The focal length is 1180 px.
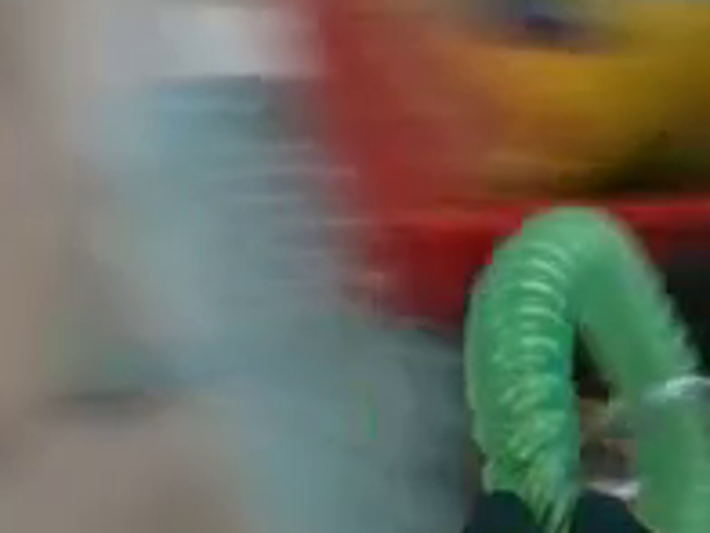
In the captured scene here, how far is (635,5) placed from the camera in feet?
0.710

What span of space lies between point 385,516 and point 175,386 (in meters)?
0.085

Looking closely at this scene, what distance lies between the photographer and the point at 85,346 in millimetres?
409

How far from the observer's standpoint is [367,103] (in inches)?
9.83

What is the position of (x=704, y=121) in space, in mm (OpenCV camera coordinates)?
(77, -32, 255)

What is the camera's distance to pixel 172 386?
1.341 ft

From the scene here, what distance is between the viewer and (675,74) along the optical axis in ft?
0.761

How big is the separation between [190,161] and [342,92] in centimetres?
21.1

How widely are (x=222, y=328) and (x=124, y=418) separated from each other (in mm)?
51

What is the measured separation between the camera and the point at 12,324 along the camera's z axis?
1.336 feet

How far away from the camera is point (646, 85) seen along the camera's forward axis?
0.757ft

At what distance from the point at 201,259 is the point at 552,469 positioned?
1.145 ft

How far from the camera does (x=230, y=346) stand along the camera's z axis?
0.425 meters

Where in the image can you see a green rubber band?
[556, 349]

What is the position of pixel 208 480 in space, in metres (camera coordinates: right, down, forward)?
(-0.048, 0.071, 0.393)
